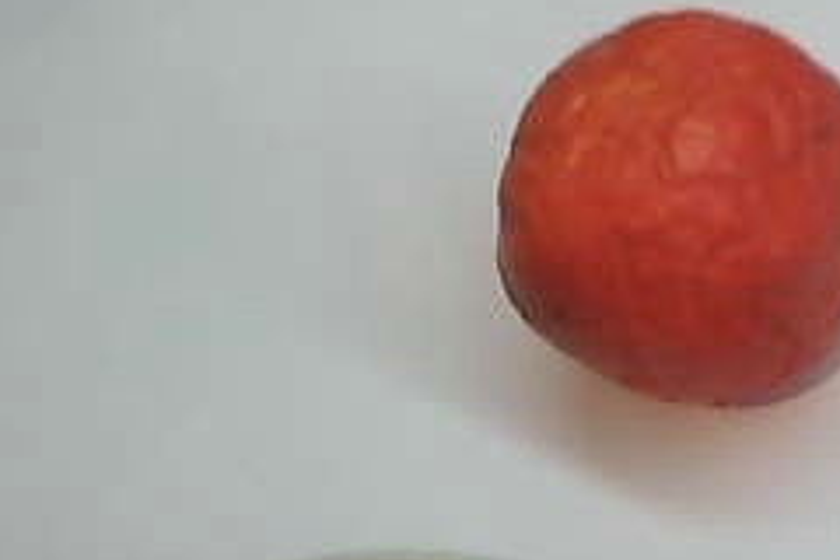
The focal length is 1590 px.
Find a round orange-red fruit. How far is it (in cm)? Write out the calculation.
Pixel: (691, 166)
Edges: (629, 383), (750, 21)
Apparent size = √((750 − 629)² + (383 − 21)²) = 382 px
True size ≈ 7.0 cm
Distance from the camera = focal length × true size ÷ apparent size = 1590 × 7.0 ÷ 382 = 29.1 cm
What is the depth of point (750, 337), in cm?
28.2
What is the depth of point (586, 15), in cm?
38.0
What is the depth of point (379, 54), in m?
0.400
